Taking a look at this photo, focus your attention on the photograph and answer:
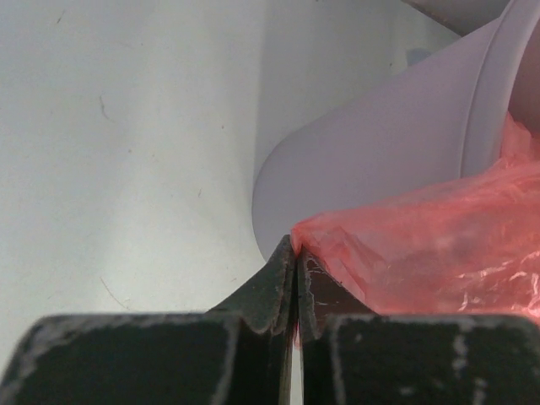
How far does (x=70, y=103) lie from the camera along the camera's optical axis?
0.990ft

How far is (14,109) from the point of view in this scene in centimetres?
28.8

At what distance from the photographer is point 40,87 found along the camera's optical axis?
29.4cm

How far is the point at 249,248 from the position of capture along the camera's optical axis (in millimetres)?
362

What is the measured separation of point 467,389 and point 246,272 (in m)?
0.339

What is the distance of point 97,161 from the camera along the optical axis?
12.17 inches

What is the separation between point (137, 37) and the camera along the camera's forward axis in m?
0.321

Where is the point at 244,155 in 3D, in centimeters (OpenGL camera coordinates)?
(-2.4, 4.6, -36.0)

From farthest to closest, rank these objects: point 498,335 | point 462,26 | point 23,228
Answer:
point 462,26 → point 23,228 → point 498,335

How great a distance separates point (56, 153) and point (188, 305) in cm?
16.7

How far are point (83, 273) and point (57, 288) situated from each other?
2.0 cm

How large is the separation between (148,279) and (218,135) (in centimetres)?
14.5

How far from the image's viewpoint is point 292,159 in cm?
30.8

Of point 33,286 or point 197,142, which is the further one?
point 197,142

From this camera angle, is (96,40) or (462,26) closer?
(96,40)

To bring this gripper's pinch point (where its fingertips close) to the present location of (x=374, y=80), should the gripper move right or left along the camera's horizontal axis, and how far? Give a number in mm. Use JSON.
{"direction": "right", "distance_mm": 115}

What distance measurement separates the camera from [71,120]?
30.2cm

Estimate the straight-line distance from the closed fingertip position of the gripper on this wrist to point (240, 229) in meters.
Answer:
0.213

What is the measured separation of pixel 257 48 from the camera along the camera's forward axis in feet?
1.197

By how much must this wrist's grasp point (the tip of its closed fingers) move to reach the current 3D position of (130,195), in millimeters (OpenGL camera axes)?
(-129, 24, -170)

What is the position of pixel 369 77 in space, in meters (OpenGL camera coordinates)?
(0.119, 0.149, -0.423)

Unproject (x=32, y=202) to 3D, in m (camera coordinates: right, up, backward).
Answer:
(-0.181, 0.000, -0.292)

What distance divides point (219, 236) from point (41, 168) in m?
0.152

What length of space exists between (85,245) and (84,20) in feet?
0.599

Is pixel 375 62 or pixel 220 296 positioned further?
pixel 375 62

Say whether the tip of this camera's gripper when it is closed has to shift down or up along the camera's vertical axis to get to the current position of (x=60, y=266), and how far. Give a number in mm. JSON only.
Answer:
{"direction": "down", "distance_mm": 32}

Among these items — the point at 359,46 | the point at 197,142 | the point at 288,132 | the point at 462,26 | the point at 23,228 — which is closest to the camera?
the point at 23,228
